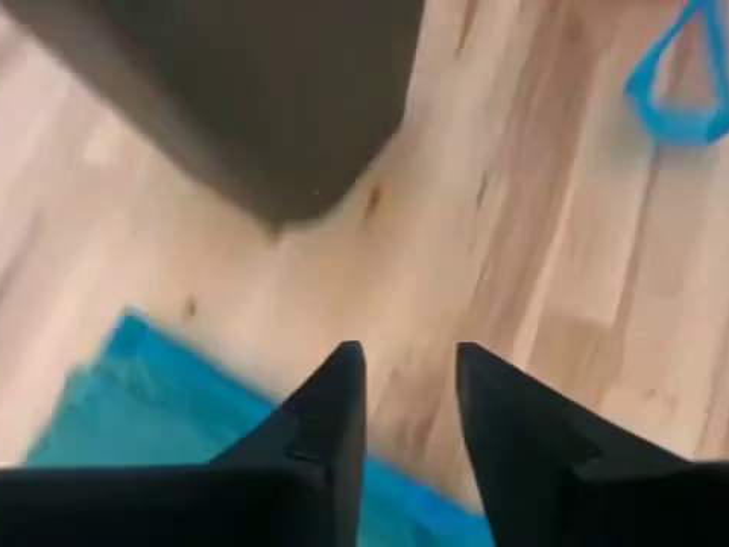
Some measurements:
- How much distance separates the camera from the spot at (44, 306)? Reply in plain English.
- It's about 339 millimeters away.
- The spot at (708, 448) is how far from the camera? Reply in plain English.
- Its depth is about 275 millimeters.
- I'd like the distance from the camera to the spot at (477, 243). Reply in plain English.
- It's about 328 millimeters away.
